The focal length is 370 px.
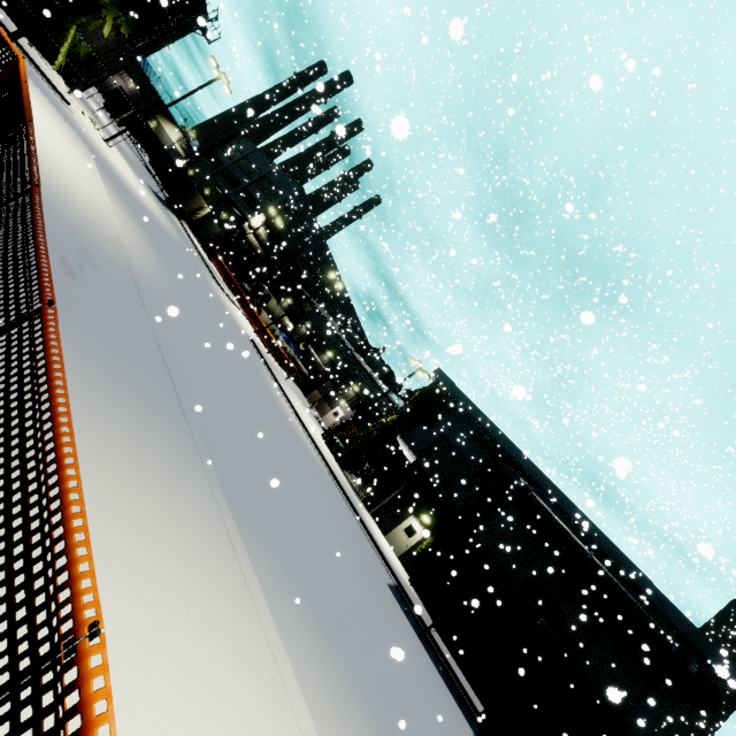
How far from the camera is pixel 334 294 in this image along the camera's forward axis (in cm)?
6338

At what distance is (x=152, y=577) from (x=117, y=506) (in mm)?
902

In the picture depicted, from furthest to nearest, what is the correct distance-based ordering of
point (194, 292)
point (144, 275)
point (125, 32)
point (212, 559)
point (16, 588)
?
point (125, 32)
point (194, 292)
point (144, 275)
point (212, 559)
point (16, 588)

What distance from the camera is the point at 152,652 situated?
11.3ft

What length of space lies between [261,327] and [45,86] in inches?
870

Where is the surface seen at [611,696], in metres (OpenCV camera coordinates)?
(3.05, 4.12, 4.62)

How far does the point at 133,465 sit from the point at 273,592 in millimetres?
3682

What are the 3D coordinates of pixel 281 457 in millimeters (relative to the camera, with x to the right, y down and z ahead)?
(-3358, 3447, 14234)

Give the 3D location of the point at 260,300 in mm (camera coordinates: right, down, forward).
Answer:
(-12537, -7844, 42906)

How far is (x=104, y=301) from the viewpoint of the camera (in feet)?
25.2

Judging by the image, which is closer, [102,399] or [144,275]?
[102,399]

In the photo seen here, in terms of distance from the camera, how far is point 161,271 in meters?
16.2

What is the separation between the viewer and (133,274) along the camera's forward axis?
35.7 feet

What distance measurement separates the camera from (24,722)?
5.76ft

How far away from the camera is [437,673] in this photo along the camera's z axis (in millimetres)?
14656

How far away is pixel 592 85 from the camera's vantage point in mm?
3889

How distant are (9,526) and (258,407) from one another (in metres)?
14.2

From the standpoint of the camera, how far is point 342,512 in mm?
18281

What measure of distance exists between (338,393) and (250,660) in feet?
130

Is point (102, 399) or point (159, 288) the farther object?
point (159, 288)

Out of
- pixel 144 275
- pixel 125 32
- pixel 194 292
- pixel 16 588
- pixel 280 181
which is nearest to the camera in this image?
pixel 16 588

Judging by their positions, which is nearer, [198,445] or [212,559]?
[212,559]

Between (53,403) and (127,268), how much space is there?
980 centimetres
